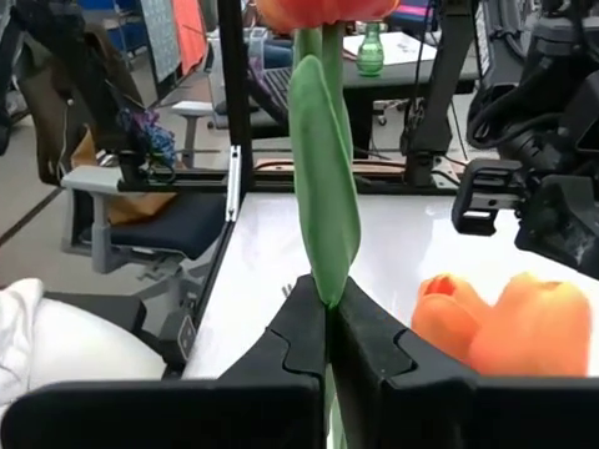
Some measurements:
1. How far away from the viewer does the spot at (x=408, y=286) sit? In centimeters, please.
62.0 centimeters.
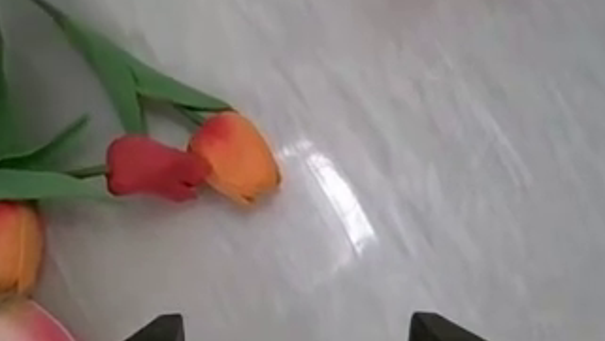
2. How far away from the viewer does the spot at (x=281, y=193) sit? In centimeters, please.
31.0 centimeters.
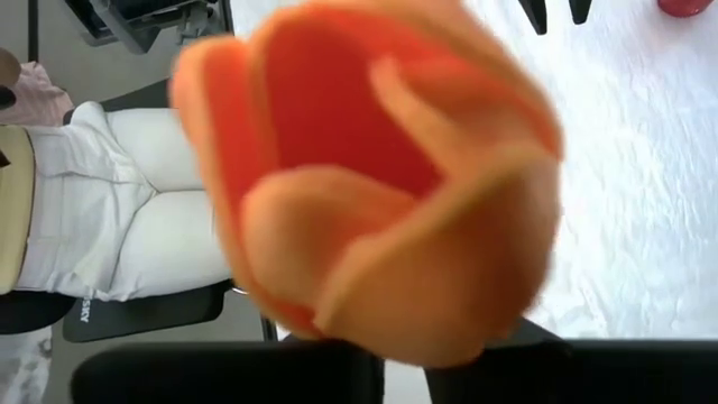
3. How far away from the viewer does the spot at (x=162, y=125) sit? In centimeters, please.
69.8 centimeters.
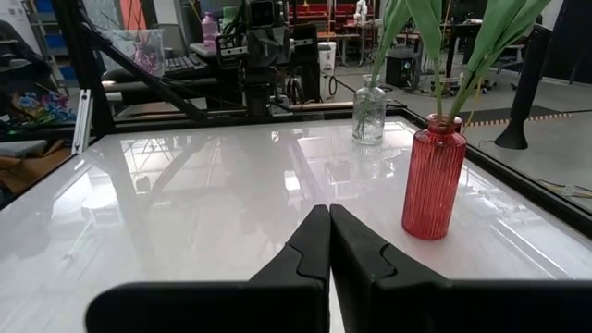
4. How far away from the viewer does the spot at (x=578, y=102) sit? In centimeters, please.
382.6 centimeters.
